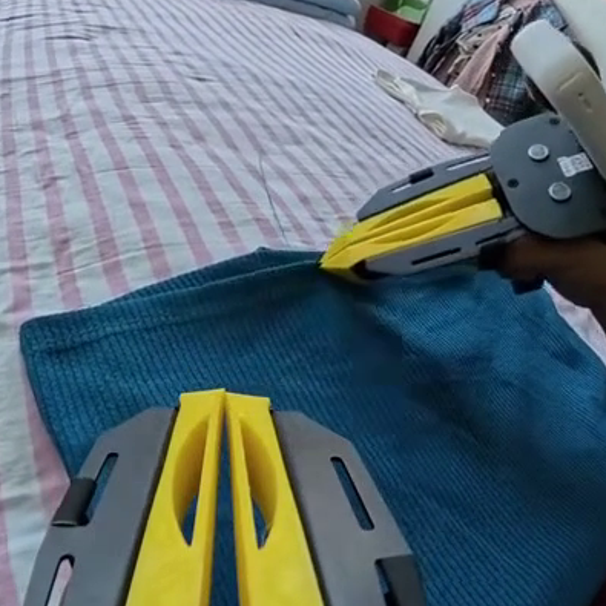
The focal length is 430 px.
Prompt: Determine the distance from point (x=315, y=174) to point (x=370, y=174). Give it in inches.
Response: Around 5.1 in, point to point.

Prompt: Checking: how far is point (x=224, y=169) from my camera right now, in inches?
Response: That's 23.2 in.

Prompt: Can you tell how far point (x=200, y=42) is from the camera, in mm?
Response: I'd estimate 1000 mm.

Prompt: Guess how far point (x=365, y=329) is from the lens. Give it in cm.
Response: Roughly 44.5 cm from the viewpoint.

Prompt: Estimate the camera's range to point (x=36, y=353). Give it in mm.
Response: About 288 mm from the camera.

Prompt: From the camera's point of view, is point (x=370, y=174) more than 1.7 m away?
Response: no

